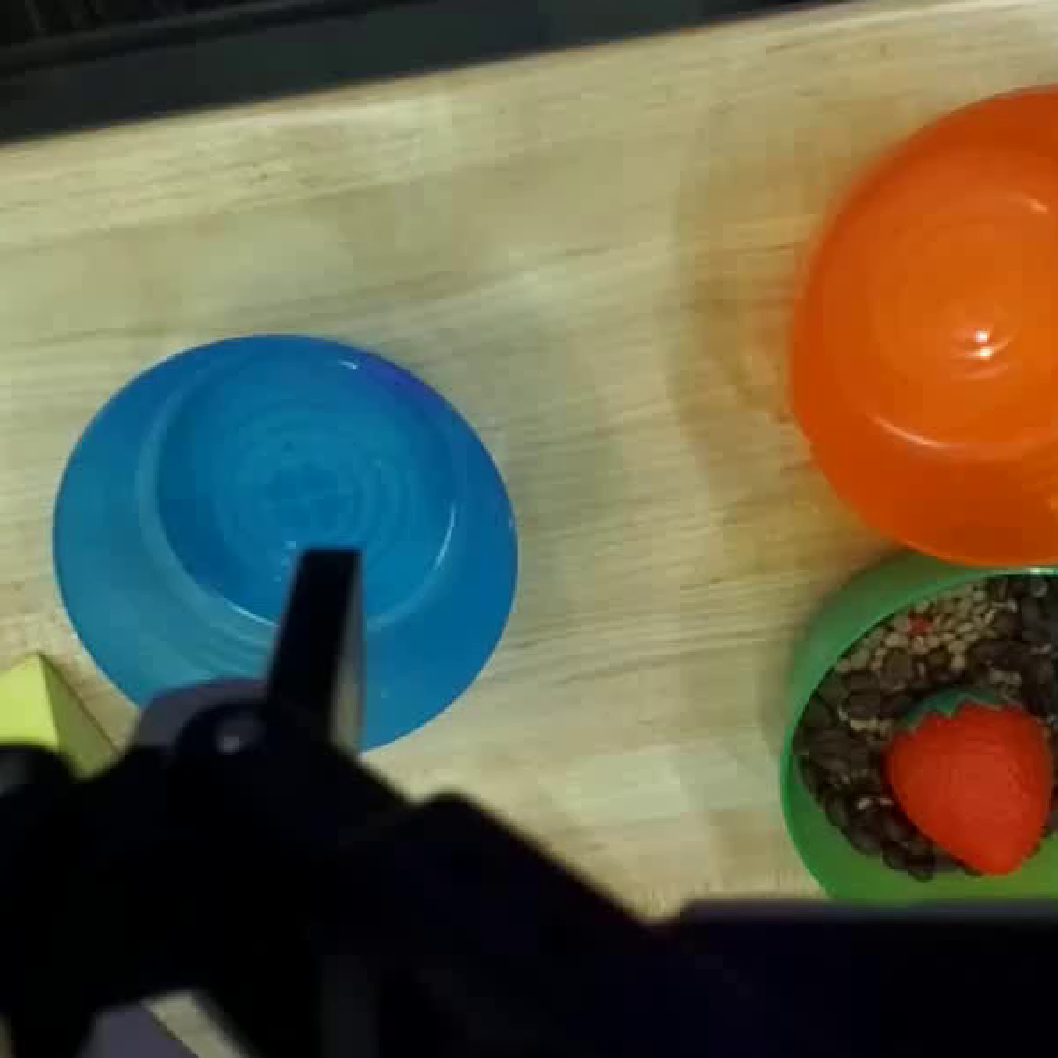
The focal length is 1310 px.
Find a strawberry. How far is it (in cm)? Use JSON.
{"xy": [973, 791], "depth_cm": 35.3}
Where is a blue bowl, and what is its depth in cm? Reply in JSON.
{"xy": [275, 481], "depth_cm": 37.4}
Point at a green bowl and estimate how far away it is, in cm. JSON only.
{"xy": [845, 850], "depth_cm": 38.4}
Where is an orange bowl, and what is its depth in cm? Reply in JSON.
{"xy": [1032, 333], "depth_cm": 36.1}
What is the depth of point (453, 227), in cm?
35.2
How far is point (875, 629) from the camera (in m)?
0.371
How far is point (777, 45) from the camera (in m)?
0.336
